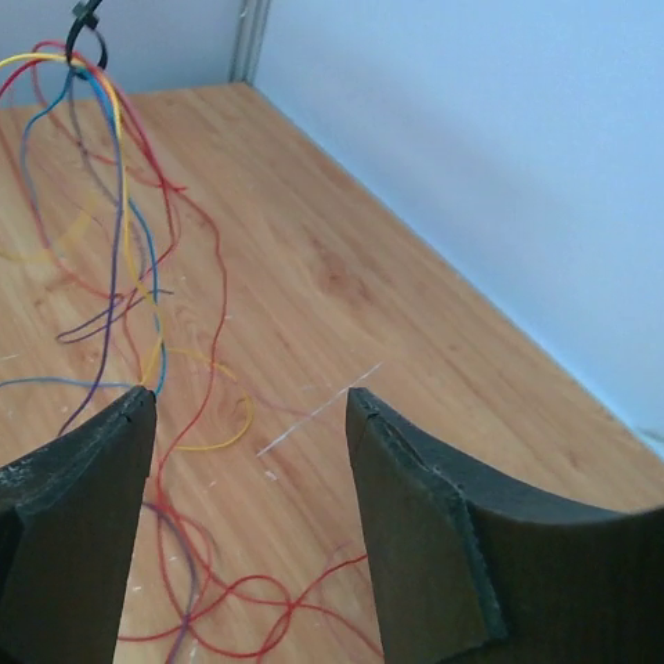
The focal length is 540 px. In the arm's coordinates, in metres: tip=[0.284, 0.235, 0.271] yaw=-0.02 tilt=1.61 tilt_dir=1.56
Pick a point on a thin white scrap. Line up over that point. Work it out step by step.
Thin white scrap: pixel (375, 367)
Spot straight below the gripper: (156, 633)
Gap right in the picture ≈ 0.180 m
Gap up in the picture ≈ 0.239 m
Picture right, in the arm's axes = (cos(yaw), sin(yaw)) = (cos(-0.02), sin(-0.02)) = (1.000, -0.020)
Picture up, in the arm's axes = (-sin(yaw), cos(yaw)) = (0.020, 1.000)
Move = gap right × picture right + gap up × picture up = 0.180 × (1.000, -0.020) + 0.239 × (0.020, 1.000) = (0.185, 0.235) m
Target = tip + move = (0.284, 0.235) + (0.185, 0.235) = (0.469, 0.470) m
Distance to move = √(0.185² + 0.235²) = 0.299 m
Lined up already (within 0.02 m)? 0.299 ≥ 0.02, so no
